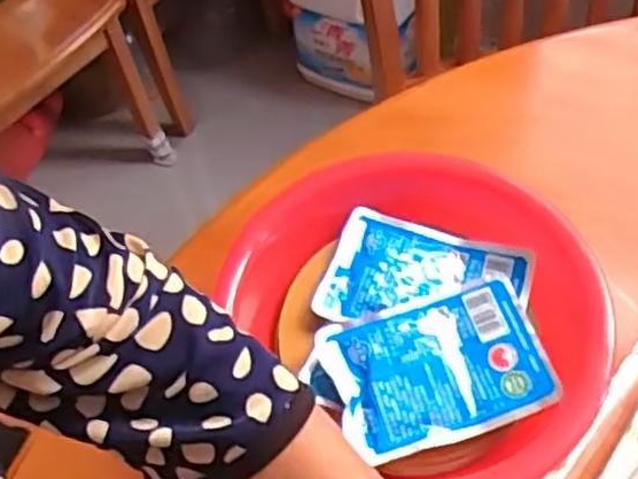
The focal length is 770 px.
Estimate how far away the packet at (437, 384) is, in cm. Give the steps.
Edges: (340, 426), (549, 360)
Actual size ≈ 13.1 cm
Apparent size = √((549 - 340)² + (426 - 360)²) = 219 px
Distance = focal length · actual size / apparent size = 770 · 13.1 / 219 = 46.1 cm
